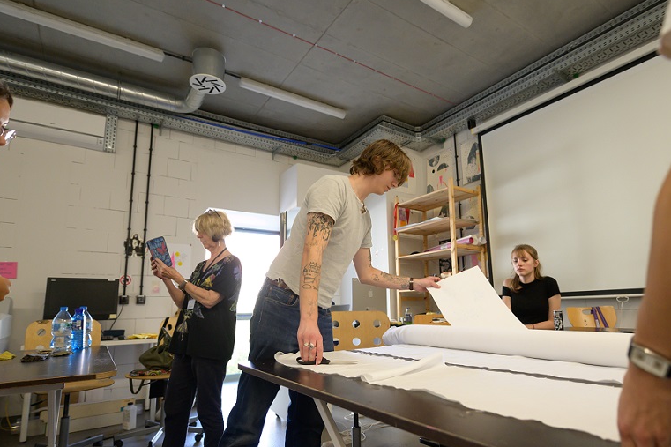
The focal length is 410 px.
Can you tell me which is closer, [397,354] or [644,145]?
[397,354]

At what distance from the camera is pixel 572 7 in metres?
2.99

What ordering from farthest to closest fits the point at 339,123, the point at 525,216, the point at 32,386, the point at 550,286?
the point at 339,123, the point at 525,216, the point at 550,286, the point at 32,386

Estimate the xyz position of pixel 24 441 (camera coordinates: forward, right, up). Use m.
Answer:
(2.97, -2.17, -1.54)

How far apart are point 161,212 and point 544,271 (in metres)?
3.79

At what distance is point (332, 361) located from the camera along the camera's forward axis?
1248 mm

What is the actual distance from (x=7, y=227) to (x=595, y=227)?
4.95 m

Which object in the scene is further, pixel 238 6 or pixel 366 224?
pixel 238 6

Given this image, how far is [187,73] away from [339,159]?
85.8 inches

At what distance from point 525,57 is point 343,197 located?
3.01 metres

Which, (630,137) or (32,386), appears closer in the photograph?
(32,386)

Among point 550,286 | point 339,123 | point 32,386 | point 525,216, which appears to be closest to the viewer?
point 32,386

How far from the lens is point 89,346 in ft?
9.41

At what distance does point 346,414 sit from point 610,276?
2.29m

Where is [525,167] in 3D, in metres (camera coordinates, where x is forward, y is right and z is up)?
(3.68, 1.77, 0.52)

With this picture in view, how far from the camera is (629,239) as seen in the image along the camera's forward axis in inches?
113

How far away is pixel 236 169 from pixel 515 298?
3.42 metres

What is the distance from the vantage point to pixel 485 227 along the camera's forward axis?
3956 millimetres

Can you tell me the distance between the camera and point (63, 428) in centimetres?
247

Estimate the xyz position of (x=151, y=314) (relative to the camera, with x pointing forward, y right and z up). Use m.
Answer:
(4.18, -1.81, -0.91)

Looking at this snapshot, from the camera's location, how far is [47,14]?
311cm

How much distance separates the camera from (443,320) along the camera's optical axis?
3.52 meters

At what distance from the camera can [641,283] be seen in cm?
278
